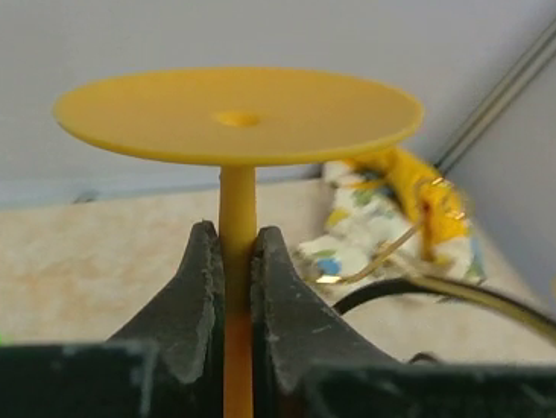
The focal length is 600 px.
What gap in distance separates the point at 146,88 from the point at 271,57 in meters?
0.52

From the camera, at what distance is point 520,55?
36.09 inches

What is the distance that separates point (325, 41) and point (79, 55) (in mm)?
281

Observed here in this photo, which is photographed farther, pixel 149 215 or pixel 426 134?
pixel 426 134

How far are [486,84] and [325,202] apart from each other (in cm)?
34.6

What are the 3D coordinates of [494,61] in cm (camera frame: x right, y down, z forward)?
(32.4, -22.1, 89.4)

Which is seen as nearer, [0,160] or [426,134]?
[0,160]

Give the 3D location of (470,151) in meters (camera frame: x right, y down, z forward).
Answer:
(0.325, -0.099, 1.023)

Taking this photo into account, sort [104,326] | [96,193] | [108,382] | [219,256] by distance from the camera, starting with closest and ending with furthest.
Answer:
[108,382] < [219,256] < [104,326] < [96,193]

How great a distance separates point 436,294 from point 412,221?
1.223ft

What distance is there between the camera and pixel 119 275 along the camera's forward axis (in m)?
0.58

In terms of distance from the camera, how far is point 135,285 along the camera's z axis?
23.07 inches

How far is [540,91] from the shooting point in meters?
0.92

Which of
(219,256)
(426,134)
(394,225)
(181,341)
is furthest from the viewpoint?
(426,134)

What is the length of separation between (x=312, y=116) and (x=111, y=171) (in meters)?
0.57

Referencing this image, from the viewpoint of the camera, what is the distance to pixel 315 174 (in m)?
0.86

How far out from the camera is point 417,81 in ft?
2.72

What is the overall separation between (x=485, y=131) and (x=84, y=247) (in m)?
0.69

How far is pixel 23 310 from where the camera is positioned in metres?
0.51

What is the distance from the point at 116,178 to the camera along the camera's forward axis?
666 mm

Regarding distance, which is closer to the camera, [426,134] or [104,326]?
[104,326]

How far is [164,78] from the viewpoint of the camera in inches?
5.81

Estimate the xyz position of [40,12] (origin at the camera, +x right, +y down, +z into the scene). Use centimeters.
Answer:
(-19.3, -15.8, 45.8)
